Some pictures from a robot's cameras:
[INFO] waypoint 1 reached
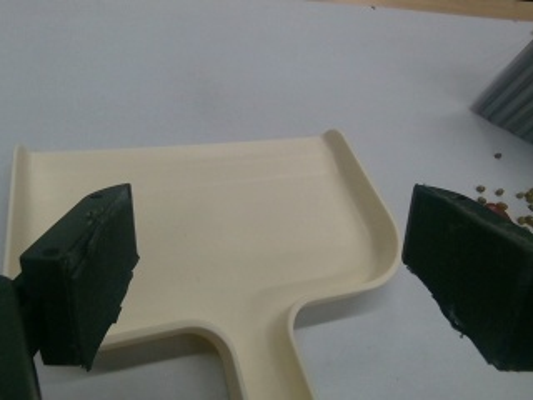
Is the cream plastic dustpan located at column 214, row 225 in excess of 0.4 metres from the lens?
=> No.
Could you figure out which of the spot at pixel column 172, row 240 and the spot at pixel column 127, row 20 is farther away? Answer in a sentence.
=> For the spot at pixel column 172, row 240 versus the spot at pixel column 127, row 20, the deeper object is the spot at pixel column 127, row 20.
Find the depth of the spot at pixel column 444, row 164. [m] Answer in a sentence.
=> Seen from the camera, the spot at pixel column 444, row 164 lies at a depth of 0.259 metres.
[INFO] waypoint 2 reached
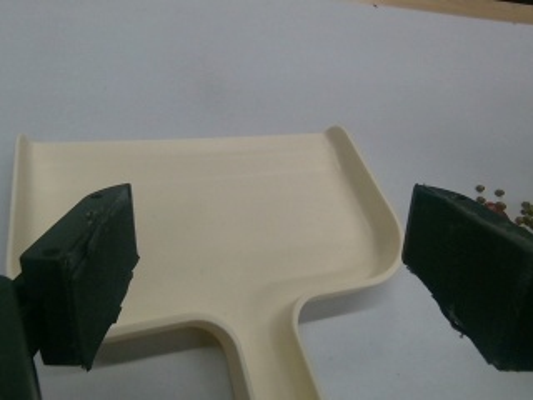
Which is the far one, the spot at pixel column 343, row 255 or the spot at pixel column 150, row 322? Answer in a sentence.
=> Seen from the camera, of the spot at pixel column 343, row 255 and the spot at pixel column 150, row 322 the further one is the spot at pixel column 343, row 255.
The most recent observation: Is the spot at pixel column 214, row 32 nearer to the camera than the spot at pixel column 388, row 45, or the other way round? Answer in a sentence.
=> Of the spot at pixel column 388, row 45 and the spot at pixel column 214, row 32, nearest the camera position is the spot at pixel column 214, row 32.
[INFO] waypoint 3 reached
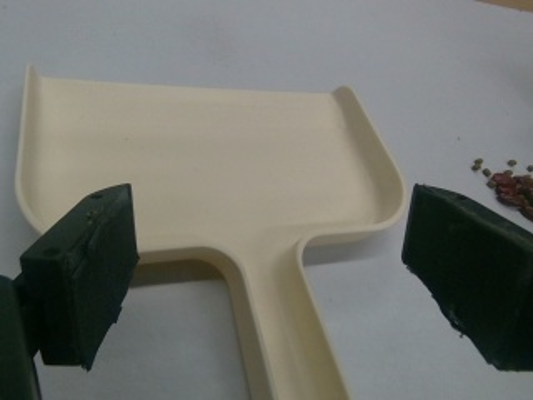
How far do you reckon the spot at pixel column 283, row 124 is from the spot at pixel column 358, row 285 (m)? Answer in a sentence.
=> A string stretched from the spot at pixel column 283, row 124 to the spot at pixel column 358, row 285 would measure 0.098 metres.
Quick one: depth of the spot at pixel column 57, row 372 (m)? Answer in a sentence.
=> The camera's distance to the spot at pixel column 57, row 372 comes out to 0.109 metres.
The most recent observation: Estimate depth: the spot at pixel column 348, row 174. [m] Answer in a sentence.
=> The spot at pixel column 348, row 174 appears at a camera distance of 0.206 metres.
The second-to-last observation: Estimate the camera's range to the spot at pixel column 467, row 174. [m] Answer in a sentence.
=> The camera depth at the spot at pixel column 467, row 174 is 0.261 metres.
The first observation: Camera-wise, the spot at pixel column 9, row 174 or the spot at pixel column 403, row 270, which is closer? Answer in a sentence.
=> Looking at the spot at pixel column 9, row 174 and the spot at pixel column 403, row 270, what sits nearer the lens is the spot at pixel column 9, row 174.
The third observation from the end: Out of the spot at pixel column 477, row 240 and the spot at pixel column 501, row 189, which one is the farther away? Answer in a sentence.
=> Ranking the spot at pixel column 477, row 240 and the spot at pixel column 501, row 189 by depth, the farther comes out as the spot at pixel column 501, row 189.
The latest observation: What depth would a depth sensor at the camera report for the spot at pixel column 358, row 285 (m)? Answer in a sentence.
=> The spot at pixel column 358, row 285 sits 0.169 metres from the camera.
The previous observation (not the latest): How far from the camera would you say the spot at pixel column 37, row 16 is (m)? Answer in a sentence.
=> In camera coordinates, the spot at pixel column 37, row 16 has a depth of 0.227 metres.
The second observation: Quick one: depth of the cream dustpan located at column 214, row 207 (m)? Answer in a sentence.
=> The camera is separated from the cream dustpan located at column 214, row 207 by 0.181 metres.
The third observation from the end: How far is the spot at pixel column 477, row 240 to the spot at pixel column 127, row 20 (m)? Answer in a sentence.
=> The 3D distance between the spot at pixel column 477, row 240 and the spot at pixel column 127, row 20 comes to 0.274 metres.
